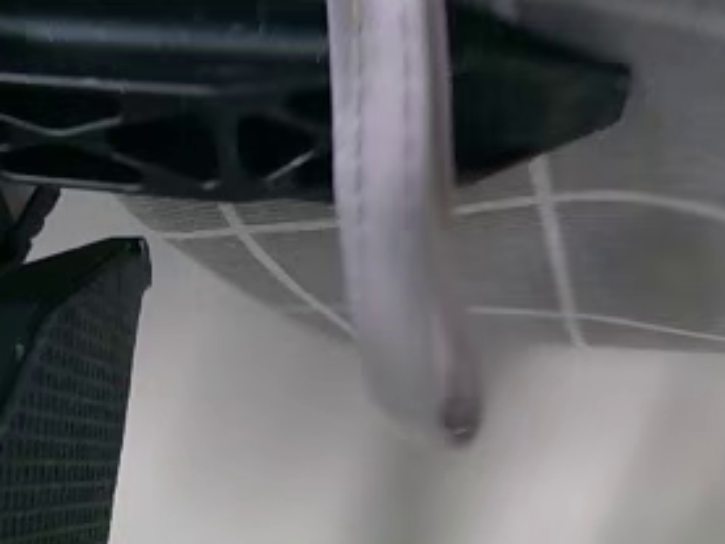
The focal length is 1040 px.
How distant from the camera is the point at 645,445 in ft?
0.544

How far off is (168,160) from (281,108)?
0.016 m

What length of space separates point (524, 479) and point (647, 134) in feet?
0.245

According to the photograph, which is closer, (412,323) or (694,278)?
(412,323)

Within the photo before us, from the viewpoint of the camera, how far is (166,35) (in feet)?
0.312

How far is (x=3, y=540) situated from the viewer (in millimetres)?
66

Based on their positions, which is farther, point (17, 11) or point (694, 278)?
point (694, 278)

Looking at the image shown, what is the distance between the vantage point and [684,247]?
0.130 meters

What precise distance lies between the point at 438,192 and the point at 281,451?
9.4 centimetres

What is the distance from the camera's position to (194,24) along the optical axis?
3.72 inches

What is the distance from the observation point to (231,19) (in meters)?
0.094

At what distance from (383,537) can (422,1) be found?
0.344ft

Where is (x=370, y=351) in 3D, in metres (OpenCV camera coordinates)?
(0.001, 0.007, 0.092)

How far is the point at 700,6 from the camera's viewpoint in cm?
9.2

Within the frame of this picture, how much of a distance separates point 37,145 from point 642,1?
0.062 m

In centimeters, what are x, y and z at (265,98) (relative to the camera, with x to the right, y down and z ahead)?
(-0.9, -1.6, 9.4)

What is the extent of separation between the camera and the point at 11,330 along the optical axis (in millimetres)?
74

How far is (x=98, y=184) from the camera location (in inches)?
4.28

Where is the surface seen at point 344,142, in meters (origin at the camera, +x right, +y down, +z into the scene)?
(-0.002, -0.011, 0.085)

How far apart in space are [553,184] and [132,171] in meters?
0.048
